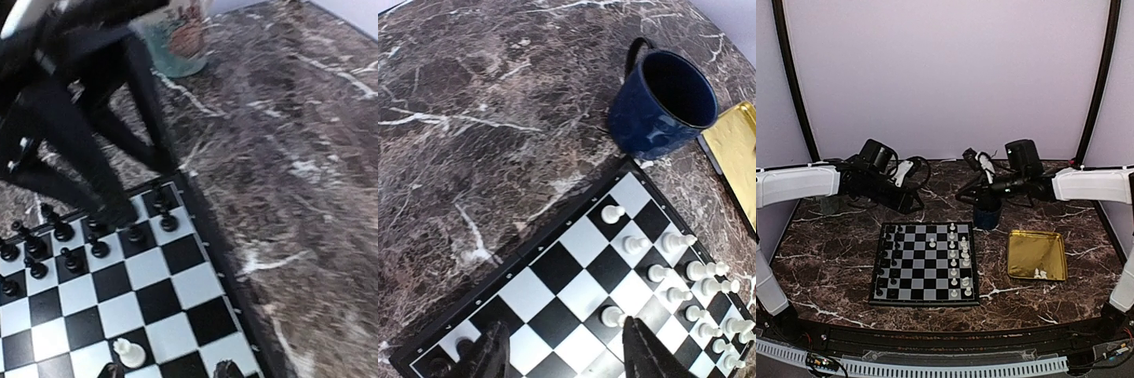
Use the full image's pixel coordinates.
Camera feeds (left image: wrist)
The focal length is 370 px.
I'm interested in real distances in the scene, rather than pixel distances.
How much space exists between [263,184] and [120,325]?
18.6cm

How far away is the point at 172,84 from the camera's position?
1.628 ft

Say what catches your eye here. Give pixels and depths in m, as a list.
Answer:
- pale patterned cup (184, 32): 0.450 m

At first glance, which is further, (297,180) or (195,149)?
(195,149)

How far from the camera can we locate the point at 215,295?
10.65 inches

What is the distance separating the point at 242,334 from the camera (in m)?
0.247

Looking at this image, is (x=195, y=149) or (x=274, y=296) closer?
(x=274, y=296)

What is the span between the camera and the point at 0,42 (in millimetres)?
132

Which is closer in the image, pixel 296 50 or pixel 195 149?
pixel 195 149

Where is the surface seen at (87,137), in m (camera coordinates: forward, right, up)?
(0.156, -0.044, 0.022)

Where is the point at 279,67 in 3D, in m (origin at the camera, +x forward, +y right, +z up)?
(0.476, 0.125, 0.164)

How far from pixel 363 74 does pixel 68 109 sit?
0.423 m

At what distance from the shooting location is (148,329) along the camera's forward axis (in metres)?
0.261

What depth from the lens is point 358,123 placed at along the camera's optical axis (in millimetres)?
381

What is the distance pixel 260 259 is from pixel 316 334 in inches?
3.10

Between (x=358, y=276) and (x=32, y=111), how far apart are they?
0.261 metres

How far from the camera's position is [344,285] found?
0.270m

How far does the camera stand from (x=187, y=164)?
1.274 ft
